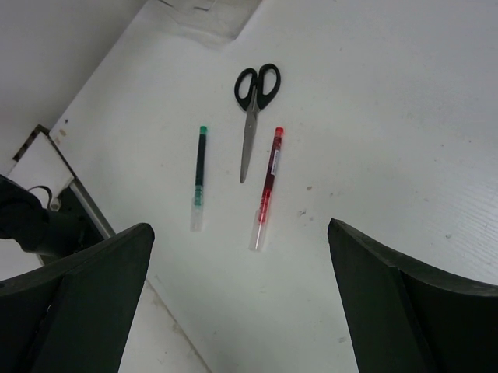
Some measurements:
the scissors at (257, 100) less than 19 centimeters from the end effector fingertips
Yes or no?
No
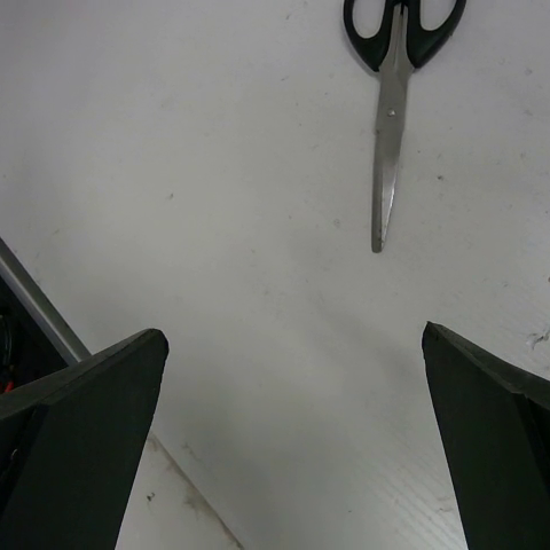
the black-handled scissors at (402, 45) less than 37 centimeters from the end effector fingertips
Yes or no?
Yes
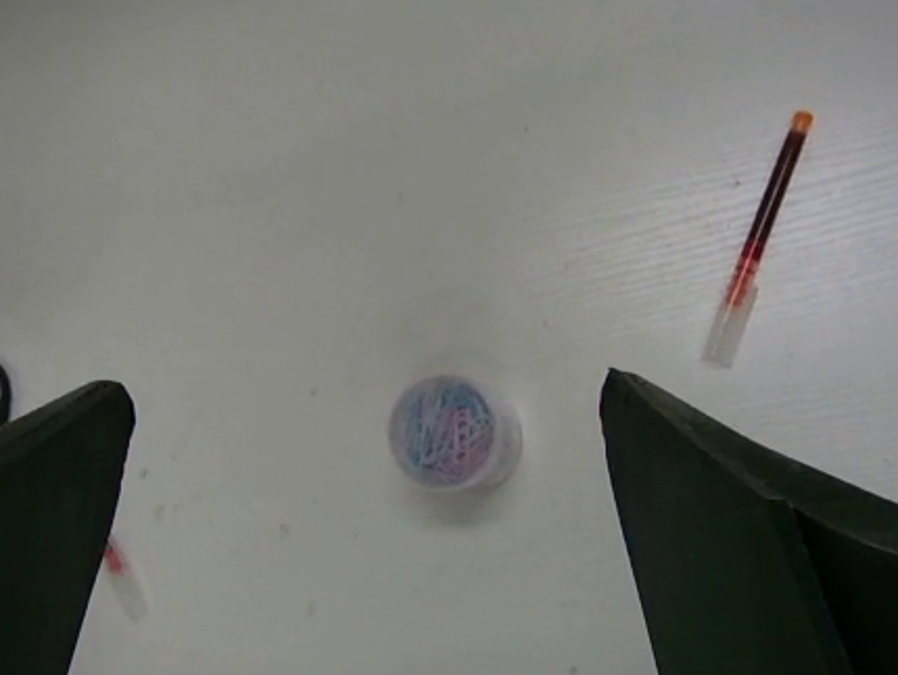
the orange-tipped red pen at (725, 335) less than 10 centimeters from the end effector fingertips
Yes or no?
No
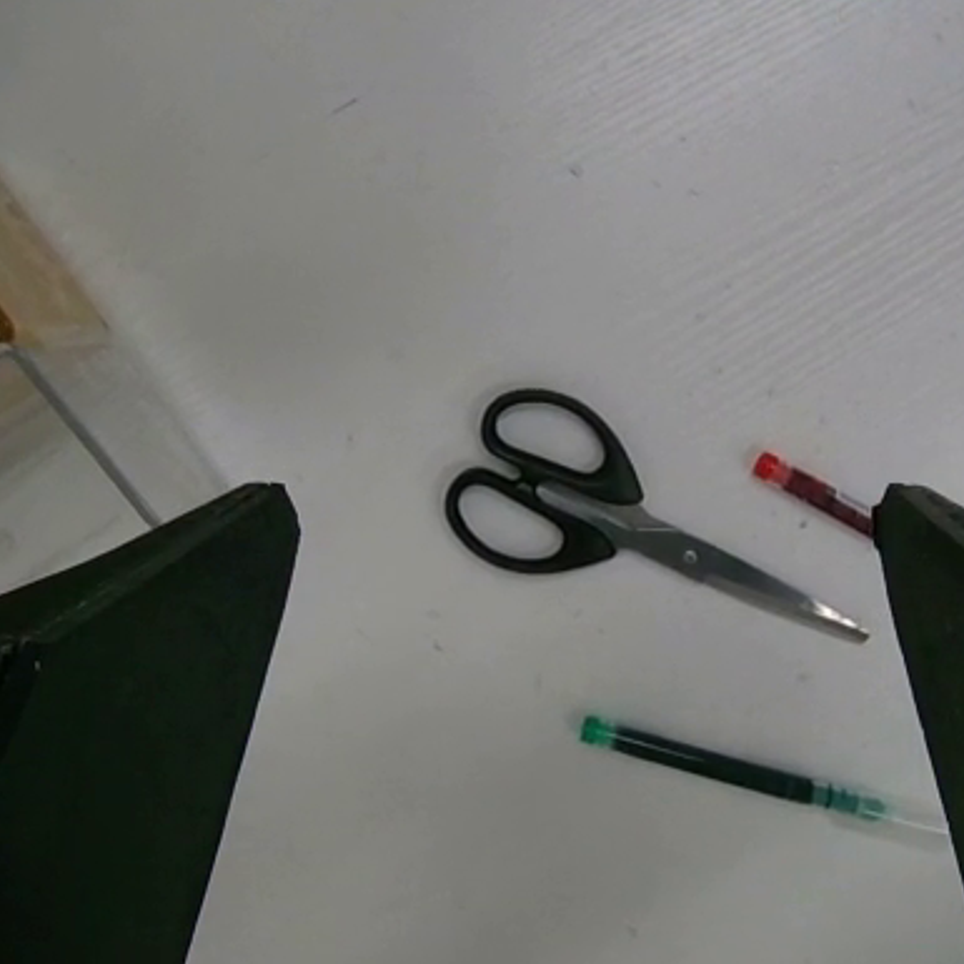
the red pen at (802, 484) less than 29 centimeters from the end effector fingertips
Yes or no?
Yes
